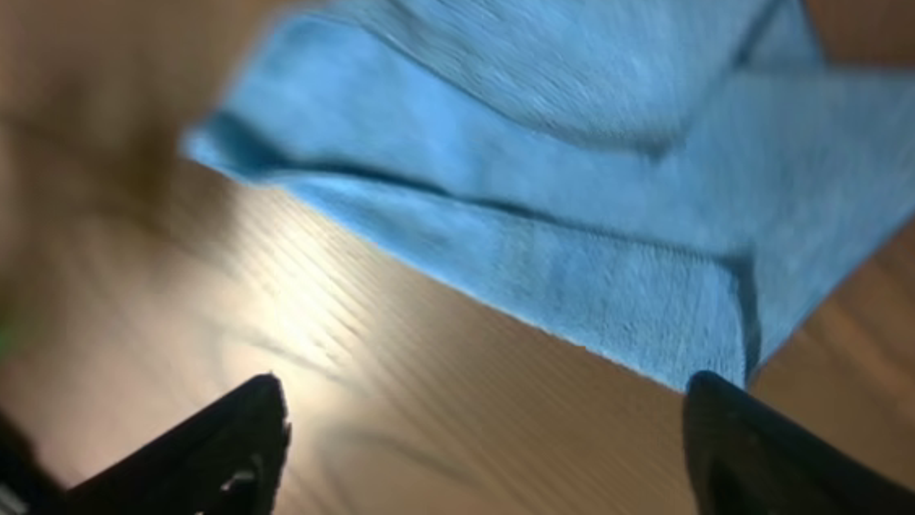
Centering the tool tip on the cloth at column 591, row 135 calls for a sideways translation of 5.6 centimeters to the right.
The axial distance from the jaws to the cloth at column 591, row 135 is 18.8 centimeters.
